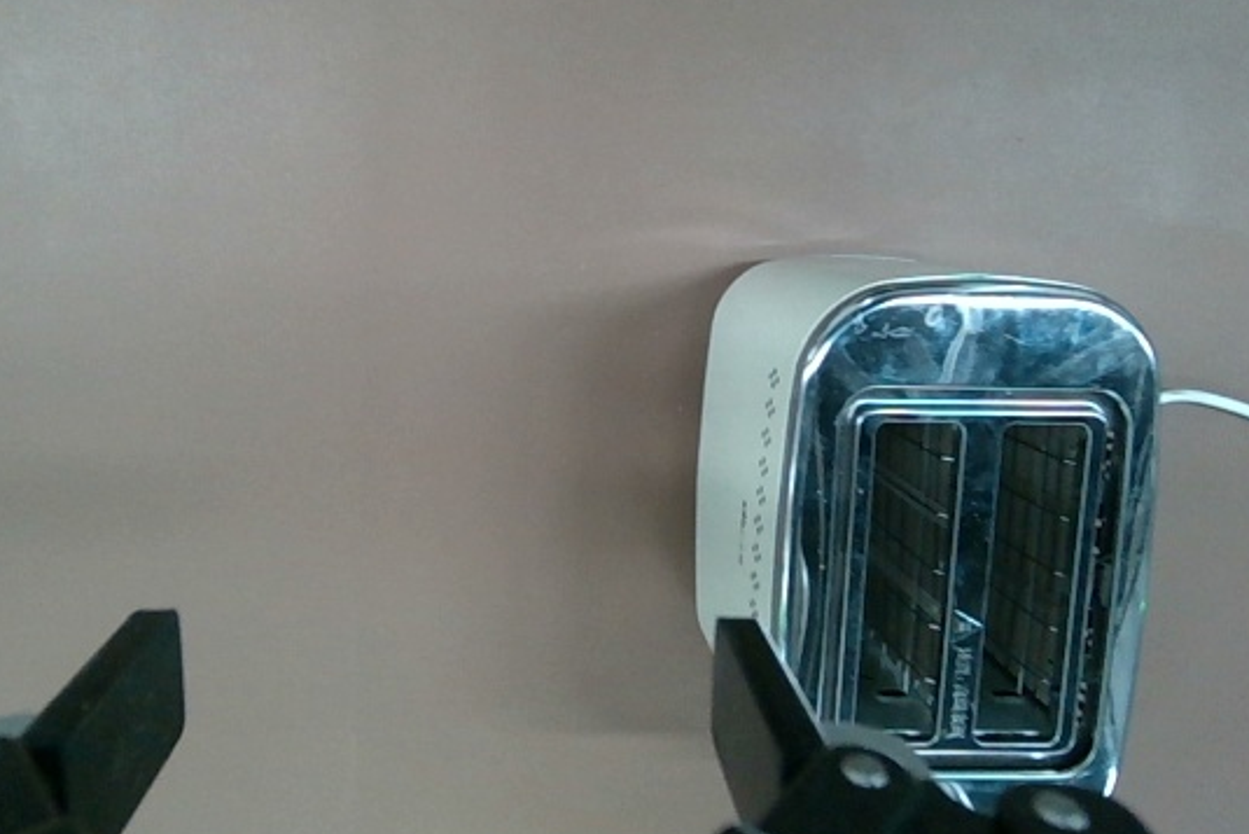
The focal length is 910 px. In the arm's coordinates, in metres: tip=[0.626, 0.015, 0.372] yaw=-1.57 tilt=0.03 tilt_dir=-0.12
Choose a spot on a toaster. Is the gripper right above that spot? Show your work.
Toaster: pixel (925, 473)
Where the gripper would land: (488, 352)
Gap right in the image ≈ 0.191 m
Gap up in the image ≈ -0.032 m
Image right, in the arm's axes = (cos(yaw), sin(yaw)) = (cos(-1.57), sin(-1.57)) = (0.001, -1.000)
Image up, in the arm's axes = (-sin(yaw), cos(yaw)) = (1.000, 0.001)
Move = gap right × image right + gap up × image up = 0.191 × (0.001, -1.000) + (-0.032) × (1.000, 0.001) = (-0.032, -0.191) m
Goal = tip + move = (0.626, 0.015) + (-0.032, -0.191) = (0.594, -0.176) m
Distance to move = √((-0.032)² + (-0.191)²) = 0.194 m
Lined up (within 0.02 m)? 0.194 ≥ 0.02, so no
